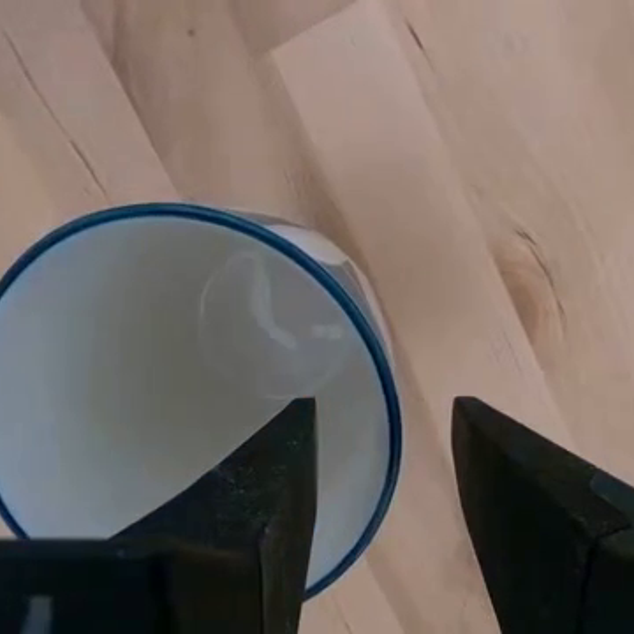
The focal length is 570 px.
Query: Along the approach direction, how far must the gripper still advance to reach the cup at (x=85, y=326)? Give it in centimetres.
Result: It's 2.7 centimetres.
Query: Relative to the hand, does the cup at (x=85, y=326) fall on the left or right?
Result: Left, no doubt.
